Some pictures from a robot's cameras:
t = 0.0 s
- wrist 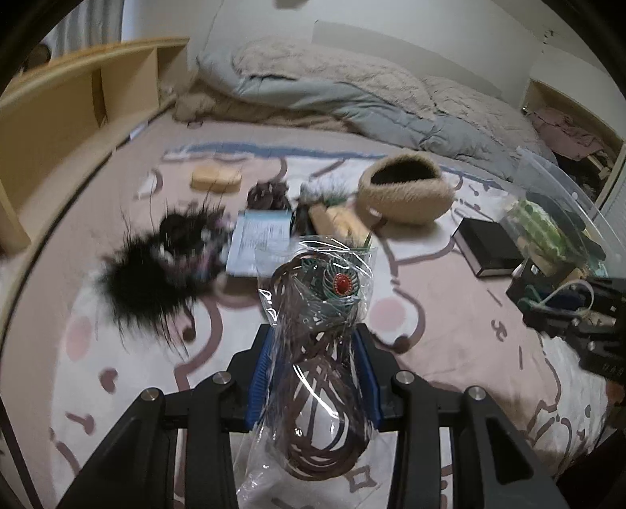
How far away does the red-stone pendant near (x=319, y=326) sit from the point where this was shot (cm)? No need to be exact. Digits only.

11

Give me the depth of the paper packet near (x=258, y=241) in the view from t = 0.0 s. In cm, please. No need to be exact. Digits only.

27

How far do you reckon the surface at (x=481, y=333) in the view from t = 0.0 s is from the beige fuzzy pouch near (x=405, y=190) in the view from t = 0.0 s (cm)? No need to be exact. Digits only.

21

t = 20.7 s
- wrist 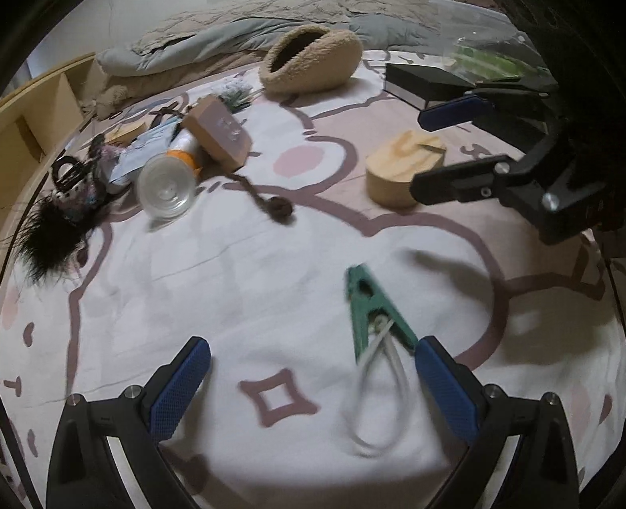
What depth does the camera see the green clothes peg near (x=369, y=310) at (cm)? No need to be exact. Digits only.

11

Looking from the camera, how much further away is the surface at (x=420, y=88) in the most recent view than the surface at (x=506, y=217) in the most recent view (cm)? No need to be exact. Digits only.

8

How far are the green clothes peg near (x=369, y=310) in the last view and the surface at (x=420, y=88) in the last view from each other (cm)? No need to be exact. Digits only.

26

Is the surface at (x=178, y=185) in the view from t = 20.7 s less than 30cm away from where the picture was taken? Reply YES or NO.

YES

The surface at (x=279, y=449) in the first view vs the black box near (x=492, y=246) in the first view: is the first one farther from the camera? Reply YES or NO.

NO

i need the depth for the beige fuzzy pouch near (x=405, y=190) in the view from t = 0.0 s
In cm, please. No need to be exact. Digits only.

32

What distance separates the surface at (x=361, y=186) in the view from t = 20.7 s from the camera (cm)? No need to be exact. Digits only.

15

